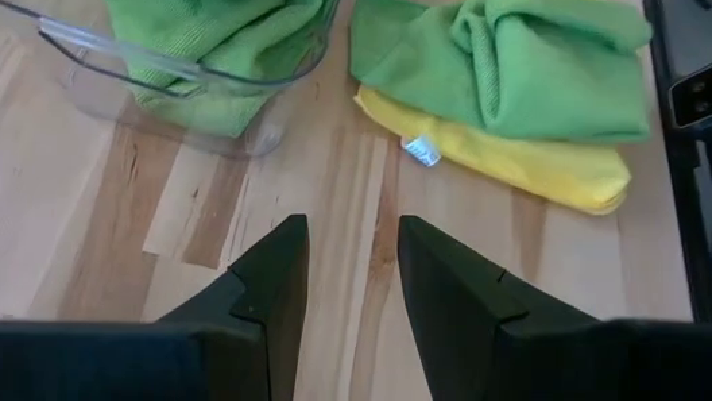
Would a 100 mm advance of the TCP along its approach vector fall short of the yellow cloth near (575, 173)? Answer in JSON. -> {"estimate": true}
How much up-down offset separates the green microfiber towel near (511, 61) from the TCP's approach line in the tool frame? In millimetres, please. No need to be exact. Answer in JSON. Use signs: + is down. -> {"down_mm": -21}
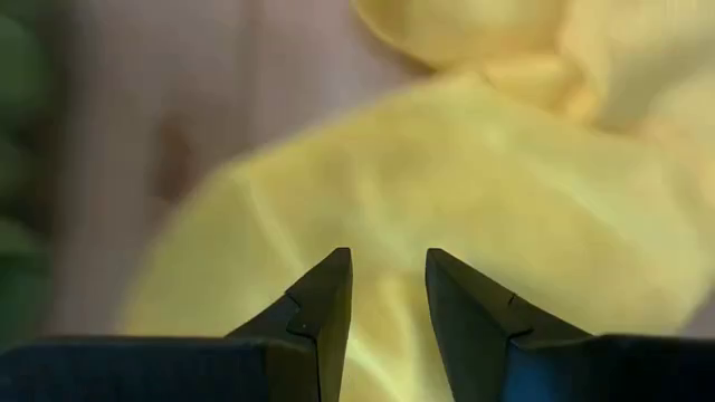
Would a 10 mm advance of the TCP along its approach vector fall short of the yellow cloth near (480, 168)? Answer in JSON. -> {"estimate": true}
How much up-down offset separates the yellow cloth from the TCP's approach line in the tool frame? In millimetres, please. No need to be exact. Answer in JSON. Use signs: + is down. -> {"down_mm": -25}
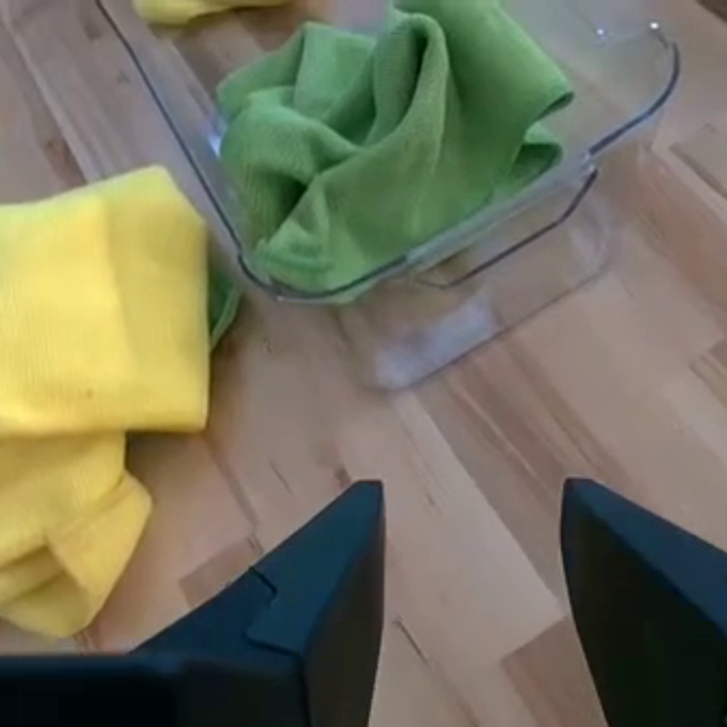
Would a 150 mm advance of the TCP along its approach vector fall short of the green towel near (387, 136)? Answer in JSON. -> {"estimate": true}
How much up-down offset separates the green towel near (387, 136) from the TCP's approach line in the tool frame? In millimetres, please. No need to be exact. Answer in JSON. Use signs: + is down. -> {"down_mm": -52}
